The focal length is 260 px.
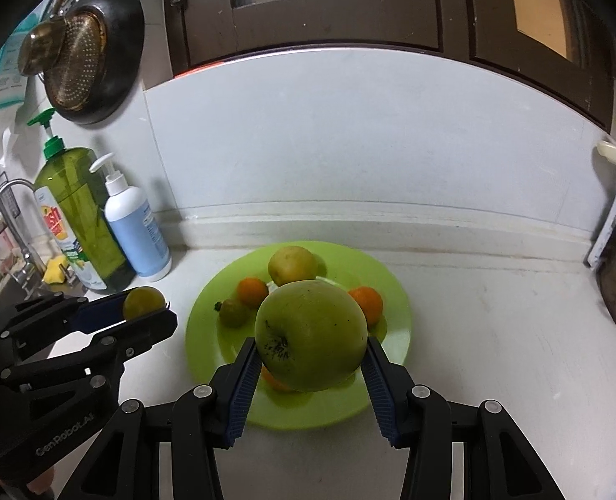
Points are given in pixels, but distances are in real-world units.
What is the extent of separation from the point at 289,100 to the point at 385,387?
10.51 inches

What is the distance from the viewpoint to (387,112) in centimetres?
23.3

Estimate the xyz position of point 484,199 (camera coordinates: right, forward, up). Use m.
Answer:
(0.227, 0.271, 0.071)

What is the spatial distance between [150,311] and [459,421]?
0.153 metres

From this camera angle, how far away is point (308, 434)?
0.524 feet

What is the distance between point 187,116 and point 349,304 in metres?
0.290

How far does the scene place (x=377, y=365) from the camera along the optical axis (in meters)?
0.089

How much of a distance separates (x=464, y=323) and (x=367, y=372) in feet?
0.623

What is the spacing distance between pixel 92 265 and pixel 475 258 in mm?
523

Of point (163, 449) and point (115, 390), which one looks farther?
point (163, 449)

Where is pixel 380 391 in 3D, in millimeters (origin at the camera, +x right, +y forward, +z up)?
(26, 79, -50)

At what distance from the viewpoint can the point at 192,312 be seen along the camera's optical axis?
24.2 centimetres

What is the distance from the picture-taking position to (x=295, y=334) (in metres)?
0.091

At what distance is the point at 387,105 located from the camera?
0.229 m

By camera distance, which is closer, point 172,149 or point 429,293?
point 429,293

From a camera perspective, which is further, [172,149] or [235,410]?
[172,149]

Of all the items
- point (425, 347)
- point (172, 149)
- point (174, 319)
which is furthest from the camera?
point (172, 149)

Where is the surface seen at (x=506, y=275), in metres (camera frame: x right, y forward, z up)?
(0.267, 0.269, -0.028)

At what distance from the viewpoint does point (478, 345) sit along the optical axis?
0.662 feet

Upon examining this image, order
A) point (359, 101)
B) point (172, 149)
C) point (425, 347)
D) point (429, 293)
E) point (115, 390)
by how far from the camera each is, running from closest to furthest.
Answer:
point (115, 390) < point (425, 347) < point (359, 101) < point (429, 293) < point (172, 149)

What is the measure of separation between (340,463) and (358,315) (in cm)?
13.5

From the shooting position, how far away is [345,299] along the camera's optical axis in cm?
10.1

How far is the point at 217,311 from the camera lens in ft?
0.780
